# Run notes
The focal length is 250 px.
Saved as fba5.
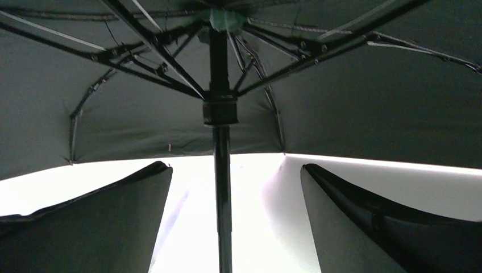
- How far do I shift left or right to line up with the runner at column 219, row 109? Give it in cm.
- Left by 0.9 centimetres.
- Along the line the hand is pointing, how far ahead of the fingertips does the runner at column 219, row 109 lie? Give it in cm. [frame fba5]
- About 2.2 centimetres.
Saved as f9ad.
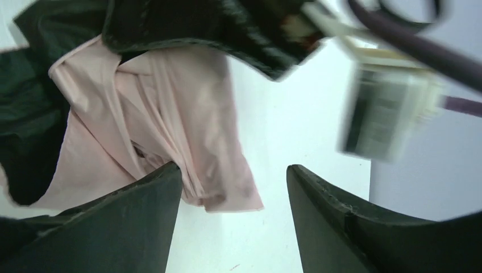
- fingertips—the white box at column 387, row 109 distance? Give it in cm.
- About 8.5 centimetres.
